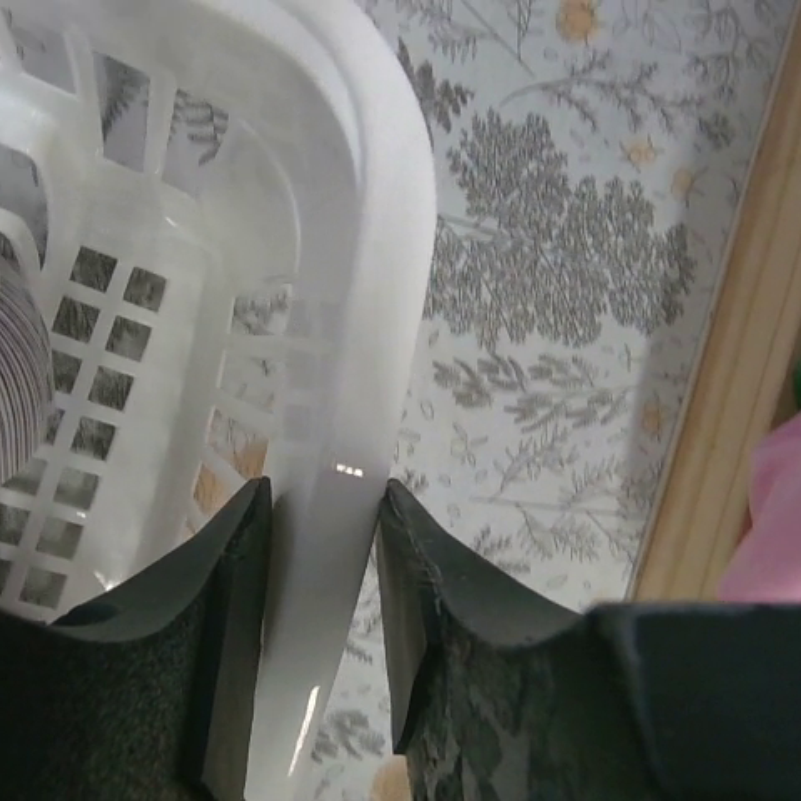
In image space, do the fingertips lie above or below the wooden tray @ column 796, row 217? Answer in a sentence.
In the photo, the fingertips are below the wooden tray @ column 796, row 217.
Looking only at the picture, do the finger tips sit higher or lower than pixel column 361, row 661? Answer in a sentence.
In the picture, the finger tips appear higher than pixel column 361, row 661.
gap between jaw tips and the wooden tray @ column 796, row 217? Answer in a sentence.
The gap from the gripper tips to the wooden tray @ column 796, row 217 is around 283 millimetres.
